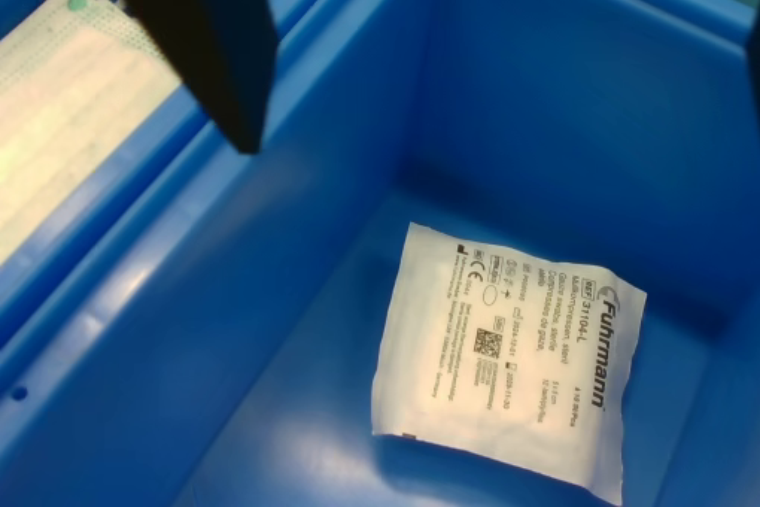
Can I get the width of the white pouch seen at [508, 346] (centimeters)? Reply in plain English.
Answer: I'd put it at 7.7 cm.
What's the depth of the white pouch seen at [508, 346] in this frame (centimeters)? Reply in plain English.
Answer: Somewhere near 28.2 cm.
